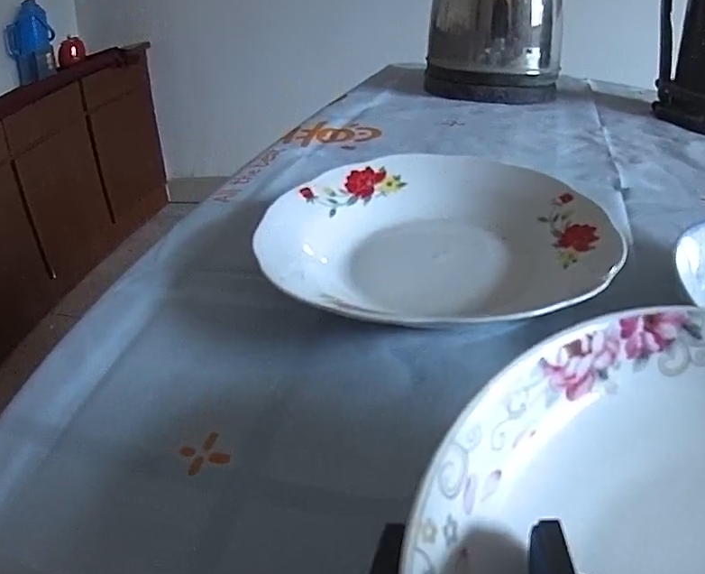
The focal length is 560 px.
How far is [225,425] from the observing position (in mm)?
202

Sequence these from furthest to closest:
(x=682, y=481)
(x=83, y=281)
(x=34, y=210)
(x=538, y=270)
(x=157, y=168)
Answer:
1. (x=157, y=168)
2. (x=83, y=281)
3. (x=34, y=210)
4. (x=538, y=270)
5. (x=682, y=481)

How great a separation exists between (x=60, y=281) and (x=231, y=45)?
1.099 metres

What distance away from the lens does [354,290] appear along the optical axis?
0.263 m

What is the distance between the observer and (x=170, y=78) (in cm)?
222.3

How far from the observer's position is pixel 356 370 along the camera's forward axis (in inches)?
8.72

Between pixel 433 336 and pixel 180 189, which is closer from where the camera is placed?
pixel 433 336

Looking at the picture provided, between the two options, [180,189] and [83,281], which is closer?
[83,281]

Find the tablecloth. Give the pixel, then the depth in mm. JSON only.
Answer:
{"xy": [128, 432], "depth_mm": 204}

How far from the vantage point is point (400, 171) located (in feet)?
1.093

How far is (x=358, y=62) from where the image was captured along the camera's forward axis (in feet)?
6.375

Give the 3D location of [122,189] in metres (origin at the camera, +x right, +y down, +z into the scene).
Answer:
(-0.993, -0.444, 2.205)

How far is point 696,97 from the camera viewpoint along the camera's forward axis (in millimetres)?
513

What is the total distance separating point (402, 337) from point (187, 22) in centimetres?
227.2

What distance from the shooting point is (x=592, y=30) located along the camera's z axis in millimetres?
1586

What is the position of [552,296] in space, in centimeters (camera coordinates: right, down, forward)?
(8.7, 0.3, 23.2)

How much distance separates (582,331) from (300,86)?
2106 millimetres
